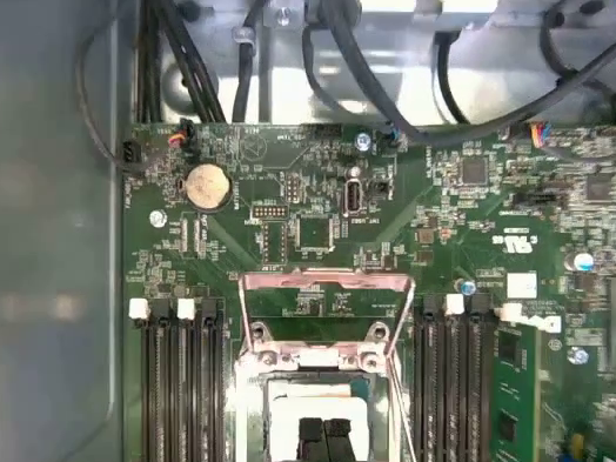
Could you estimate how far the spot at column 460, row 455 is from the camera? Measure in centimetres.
20.8
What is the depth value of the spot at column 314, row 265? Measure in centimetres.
21.4
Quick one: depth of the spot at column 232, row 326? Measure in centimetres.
21.2
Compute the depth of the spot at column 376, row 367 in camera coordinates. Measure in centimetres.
20.7
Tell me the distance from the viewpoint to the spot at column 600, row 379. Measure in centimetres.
21.4
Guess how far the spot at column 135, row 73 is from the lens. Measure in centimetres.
23.2
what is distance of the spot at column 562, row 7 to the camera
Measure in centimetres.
23.0
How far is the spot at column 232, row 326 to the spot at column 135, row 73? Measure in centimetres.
13.3
